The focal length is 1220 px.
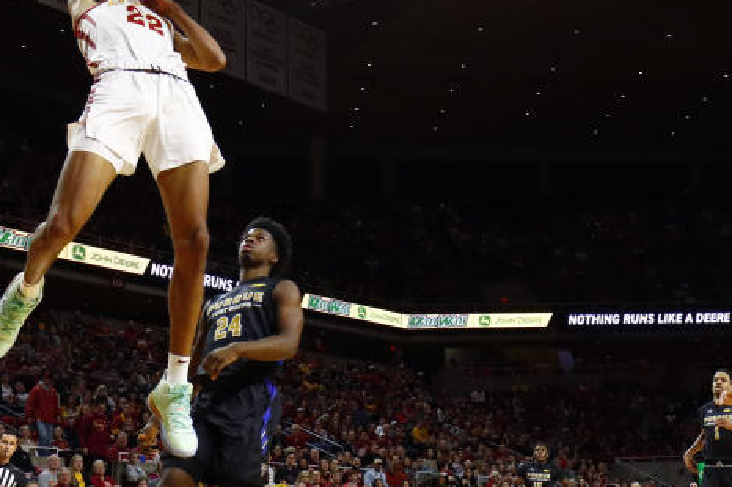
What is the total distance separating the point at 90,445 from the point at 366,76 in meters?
11.3

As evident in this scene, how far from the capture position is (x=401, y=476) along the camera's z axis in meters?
20.7

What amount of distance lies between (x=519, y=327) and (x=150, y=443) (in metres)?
24.6

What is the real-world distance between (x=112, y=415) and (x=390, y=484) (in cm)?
465

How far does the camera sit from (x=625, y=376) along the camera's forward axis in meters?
31.2

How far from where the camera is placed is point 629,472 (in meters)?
27.9

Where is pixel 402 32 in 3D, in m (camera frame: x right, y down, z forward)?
(0.71, -4.07, 23.42)

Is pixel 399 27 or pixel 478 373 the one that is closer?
pixel 399 27

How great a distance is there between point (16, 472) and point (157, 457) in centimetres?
742

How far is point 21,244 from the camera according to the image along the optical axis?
22.3m

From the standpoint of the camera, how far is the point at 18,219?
23.1m

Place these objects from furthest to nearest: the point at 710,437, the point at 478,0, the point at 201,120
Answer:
the point at 478,0 → the point at 710,437 → the point at 201,120

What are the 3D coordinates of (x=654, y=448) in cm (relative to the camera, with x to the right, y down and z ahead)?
(687, 490, 2876)

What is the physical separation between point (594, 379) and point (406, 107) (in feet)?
28.5

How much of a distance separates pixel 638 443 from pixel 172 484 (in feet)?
83.0

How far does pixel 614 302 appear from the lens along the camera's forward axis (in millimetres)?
29947

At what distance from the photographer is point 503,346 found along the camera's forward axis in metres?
31.8

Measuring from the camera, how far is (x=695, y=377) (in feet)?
103

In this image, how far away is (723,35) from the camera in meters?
23.6

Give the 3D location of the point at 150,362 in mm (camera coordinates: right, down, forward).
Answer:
(-3831, 2112, 22661)

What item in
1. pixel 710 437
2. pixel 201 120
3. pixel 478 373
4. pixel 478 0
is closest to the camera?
pixel 201 120
